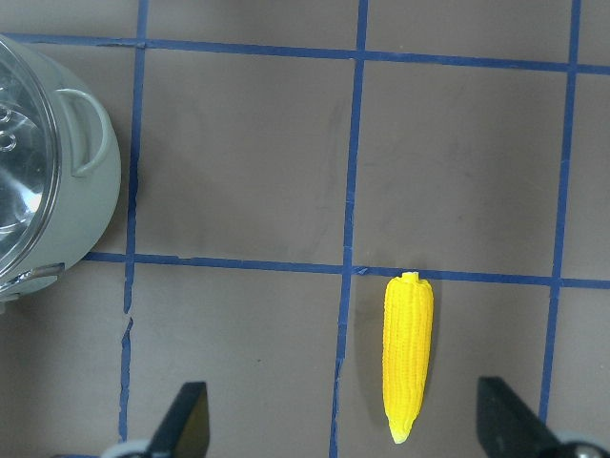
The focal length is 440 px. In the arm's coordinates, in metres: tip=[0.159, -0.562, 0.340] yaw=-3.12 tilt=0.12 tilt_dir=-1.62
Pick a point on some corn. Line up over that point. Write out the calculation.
Corn: at (407, 315)
Where the gripper would land: (318, 286)
Offset right in the picture ≈ 0.089 m
Offset up in the picture ≈ -0.027 m
Picture right, in the arm's axes = (cos(yaw), sin(yaw)) = (cos(-3.12), sin(-3.12)) = (-1.000, -0.022)
Picture up, in the arm's axes = (-sin(yaw), cos(yaw)) = (0.022, -1.000)
Move = offset right * picture right + offset up * picture up = 0.089 * (-1.000, -0.022) + (-0.027) * (0.022, -1.000) = (-0.090, 0.025) m
Goal = tip + move = (0.159, -0.562) + (-0.090, 0.025) = (0.069, -0.537) m
Length of the move = sqrt((-0.090)^2 + 0.025^2) = 0.093 m
Lined up before the move (within 0.02 m)? 0.093 >= 0.02, so no
